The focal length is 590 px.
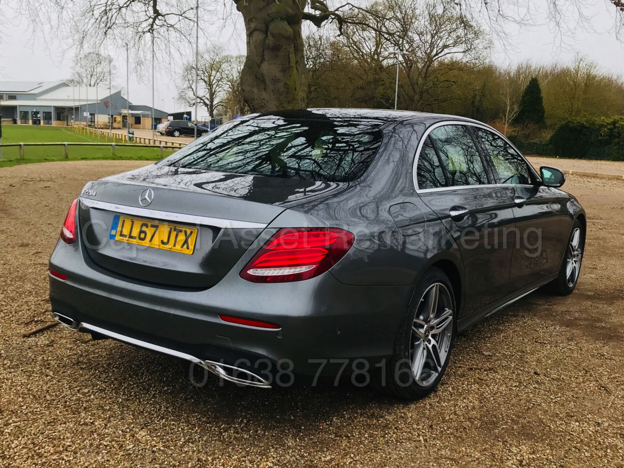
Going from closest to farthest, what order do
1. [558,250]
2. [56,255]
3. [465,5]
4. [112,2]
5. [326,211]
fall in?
[326,211], [56,255], [558,250], [465,5], [112,2]

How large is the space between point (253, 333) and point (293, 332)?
0.54 ft

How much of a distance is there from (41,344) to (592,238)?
788 centimetres

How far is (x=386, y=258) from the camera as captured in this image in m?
2.71

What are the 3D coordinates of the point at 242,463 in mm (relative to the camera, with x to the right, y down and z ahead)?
(-296, 981, 2504)

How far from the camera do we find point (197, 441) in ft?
8.74

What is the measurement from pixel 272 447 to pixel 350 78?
36917 millimetres

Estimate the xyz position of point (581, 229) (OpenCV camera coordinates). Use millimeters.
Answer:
(2530, -41, 5516)

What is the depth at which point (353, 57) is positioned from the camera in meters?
33.9

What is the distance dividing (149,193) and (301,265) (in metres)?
0.82

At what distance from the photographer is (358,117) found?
3.58 meters

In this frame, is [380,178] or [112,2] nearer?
[380,178]

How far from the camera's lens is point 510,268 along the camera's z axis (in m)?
3.98

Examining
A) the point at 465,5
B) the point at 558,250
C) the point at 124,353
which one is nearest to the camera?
the point at 124,353

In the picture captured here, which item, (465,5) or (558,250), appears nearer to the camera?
(558,250)

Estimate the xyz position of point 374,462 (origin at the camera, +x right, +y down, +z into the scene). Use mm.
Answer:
(273, 996, 2553)

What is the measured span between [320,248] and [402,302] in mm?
602

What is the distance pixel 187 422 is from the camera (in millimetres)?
2826

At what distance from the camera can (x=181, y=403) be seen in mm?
3023

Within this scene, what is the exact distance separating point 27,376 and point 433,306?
7.48 ft

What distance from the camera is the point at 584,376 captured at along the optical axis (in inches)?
142

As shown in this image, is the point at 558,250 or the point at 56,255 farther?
the point at 558,250

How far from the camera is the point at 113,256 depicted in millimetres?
2787
